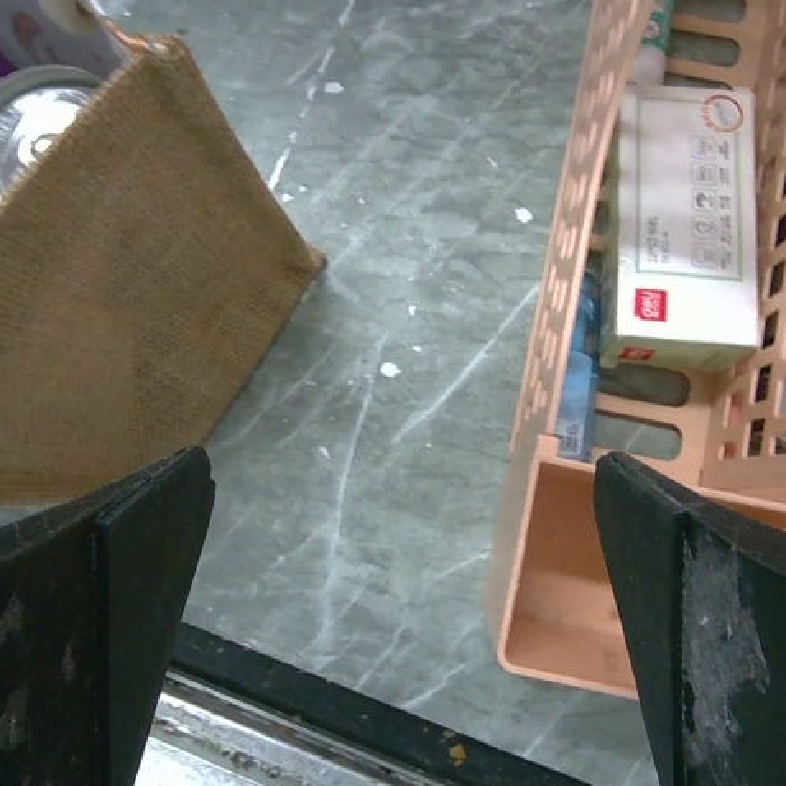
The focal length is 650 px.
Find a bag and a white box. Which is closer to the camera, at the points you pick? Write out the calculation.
Bag: at (94, 324), depth ≈ 19.4 cm
White box: at (679, 280), depth ≈ 24.7 cm
Depths: 19.4 < 24.7
Closer to the camera: bag
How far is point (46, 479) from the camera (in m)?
0.22
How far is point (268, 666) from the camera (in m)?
0.28
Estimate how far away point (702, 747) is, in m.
0.10
